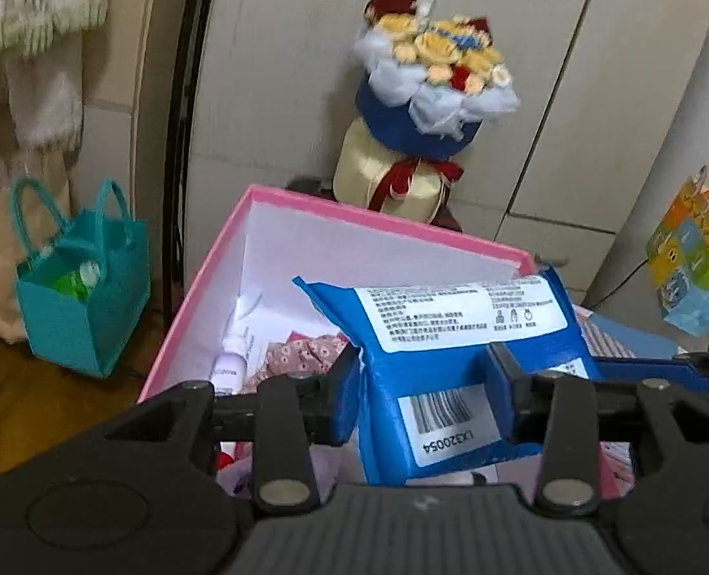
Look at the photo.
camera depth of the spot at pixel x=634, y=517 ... 49 millimeters
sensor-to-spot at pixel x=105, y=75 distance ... 888 millimeters
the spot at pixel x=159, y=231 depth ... 1152 millimeters
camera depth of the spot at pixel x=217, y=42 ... 776 millimeters
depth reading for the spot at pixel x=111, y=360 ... 871 millimeters
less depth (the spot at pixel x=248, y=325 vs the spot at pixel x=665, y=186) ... The spot at pixel x=248, y=325
